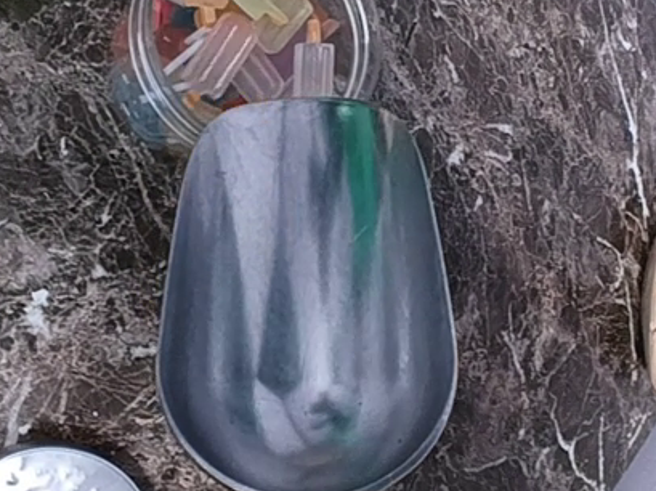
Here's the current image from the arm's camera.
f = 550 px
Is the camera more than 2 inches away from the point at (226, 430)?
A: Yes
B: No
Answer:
A
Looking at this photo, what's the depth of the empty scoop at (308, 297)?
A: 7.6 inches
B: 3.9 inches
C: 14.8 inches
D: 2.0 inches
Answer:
B
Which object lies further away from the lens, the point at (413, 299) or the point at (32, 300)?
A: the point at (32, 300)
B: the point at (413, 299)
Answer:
A
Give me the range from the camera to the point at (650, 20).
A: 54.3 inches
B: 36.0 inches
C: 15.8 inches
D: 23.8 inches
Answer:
C
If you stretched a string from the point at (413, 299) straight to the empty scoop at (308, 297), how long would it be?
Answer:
0.8 inches
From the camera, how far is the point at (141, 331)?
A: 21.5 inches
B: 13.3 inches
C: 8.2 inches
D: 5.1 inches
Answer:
C
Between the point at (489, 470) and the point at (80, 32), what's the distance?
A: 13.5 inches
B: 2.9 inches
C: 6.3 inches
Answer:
A
